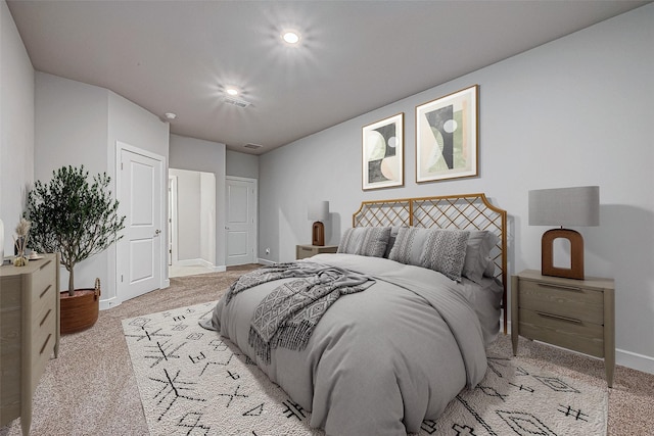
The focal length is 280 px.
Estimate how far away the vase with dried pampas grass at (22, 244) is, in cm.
179.1
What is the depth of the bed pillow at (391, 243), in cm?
319.6
